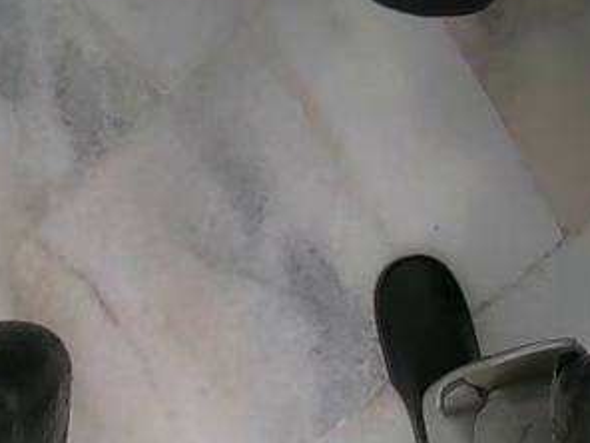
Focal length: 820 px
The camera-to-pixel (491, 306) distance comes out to 645 mm.
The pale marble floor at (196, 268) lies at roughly 658 mm from the camera.
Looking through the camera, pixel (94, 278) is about 663 mm away.
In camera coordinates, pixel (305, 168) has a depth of 656 mm.
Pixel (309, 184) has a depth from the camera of 655 mm.
